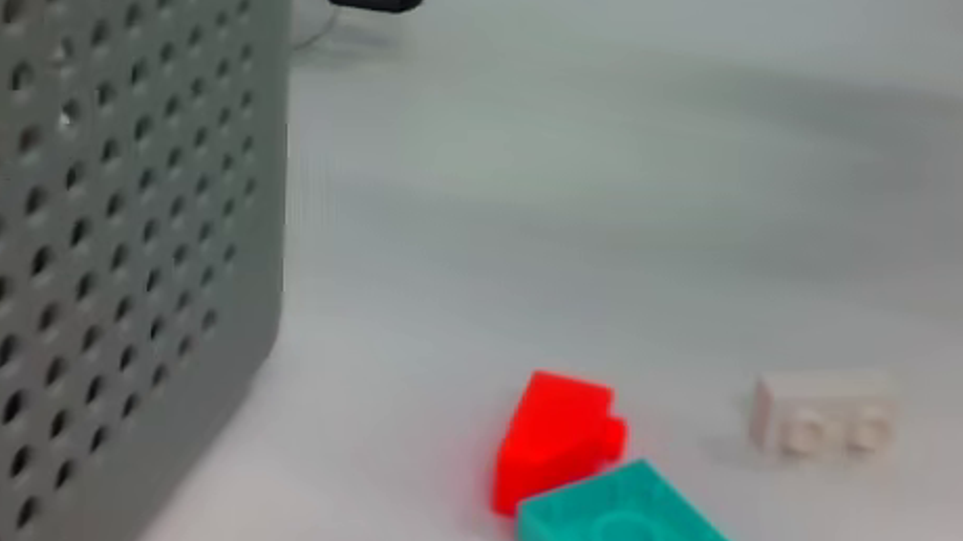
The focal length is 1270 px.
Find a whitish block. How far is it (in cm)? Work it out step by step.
Location: (808, 416)
Edge pixels: (751, 417), (896, 412)
Apparent span = √((896 - 751)² + (417 - 412)²) = 145 px
Real span ≈ 3.2 cm
Distance = focal length · real span / apparent span = 1270 · 3.2 / 145 = 28.0 cm
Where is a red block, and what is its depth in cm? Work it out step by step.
Location: (567, 433)
Edge pixels: (506, 438), (604, 464)
Apparent span = √((604 - 506)² + (464 - 438)²) = 101 px
Real span ≈ 2.3 cm
Distance = focal length · real span / apparent span = 1270 · 2.3 / 101 = 28.9 cm
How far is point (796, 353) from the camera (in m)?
0.333
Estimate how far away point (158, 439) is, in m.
0.249
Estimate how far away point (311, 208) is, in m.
0.396
